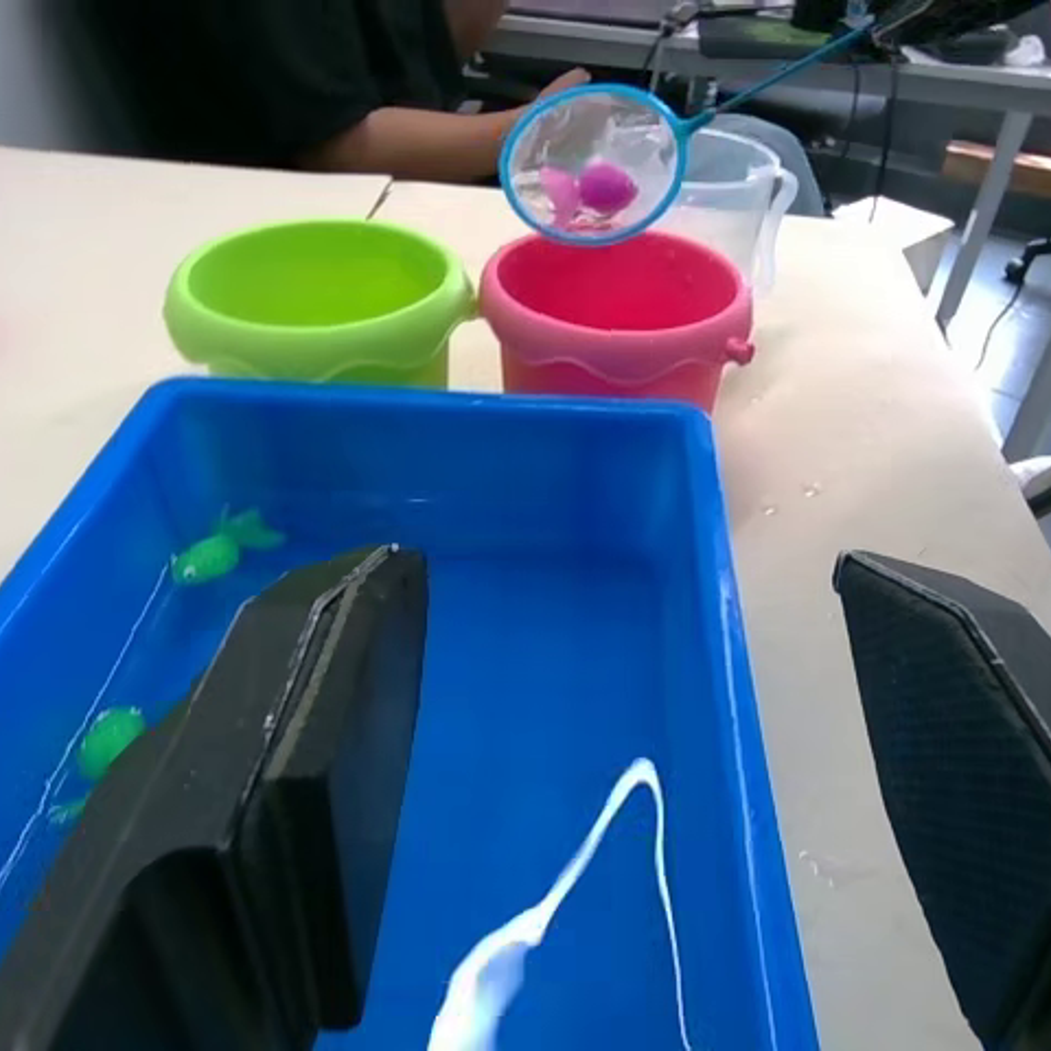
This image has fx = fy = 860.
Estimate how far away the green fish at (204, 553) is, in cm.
31.3
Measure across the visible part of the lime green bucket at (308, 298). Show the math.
True size ≈ 12.0 cm
Edges: (170, 291), (474, 308)
Size in pixels = √((474 − 170)² + (308 − 291)²) = 304 px
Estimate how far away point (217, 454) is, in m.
0.313
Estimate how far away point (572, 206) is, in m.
0.369
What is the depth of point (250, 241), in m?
0.385
